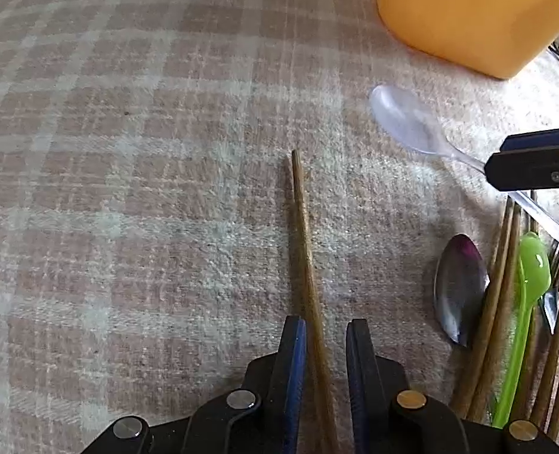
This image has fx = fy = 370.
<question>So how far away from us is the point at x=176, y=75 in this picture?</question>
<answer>Approximately 17.5 cm.</answer>
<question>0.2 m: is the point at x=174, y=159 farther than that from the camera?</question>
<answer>Nope</answer>
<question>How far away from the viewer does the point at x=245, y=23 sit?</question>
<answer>Approximately 19.7 cm.</answer>
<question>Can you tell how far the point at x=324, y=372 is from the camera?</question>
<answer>Estimated at 13.3 cm.</answer>
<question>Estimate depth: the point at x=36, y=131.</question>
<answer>It's roughly 15.2 cm from the lens.</answer>
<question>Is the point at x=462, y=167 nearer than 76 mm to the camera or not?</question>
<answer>Nope</answer>
